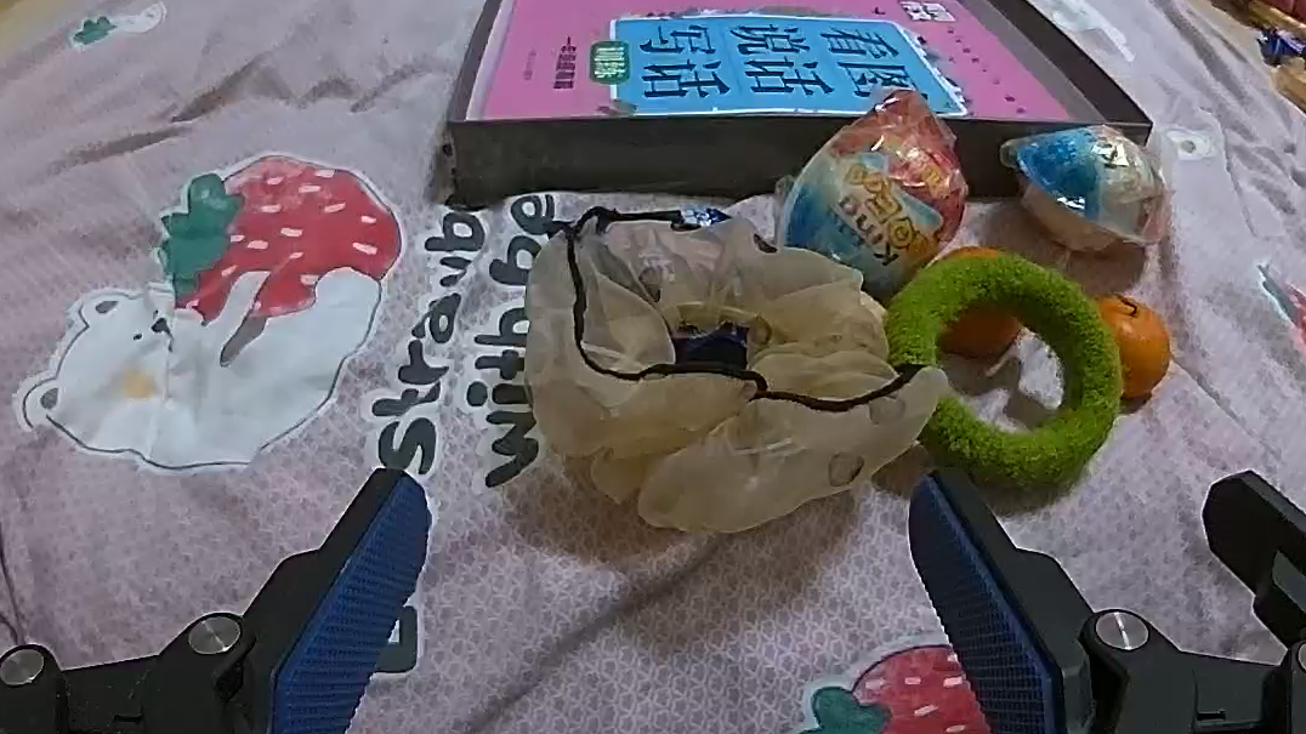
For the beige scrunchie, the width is four inches.
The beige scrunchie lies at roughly seven inches from the camera.
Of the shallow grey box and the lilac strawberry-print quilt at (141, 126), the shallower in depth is the lilac strawberry-print quilt.
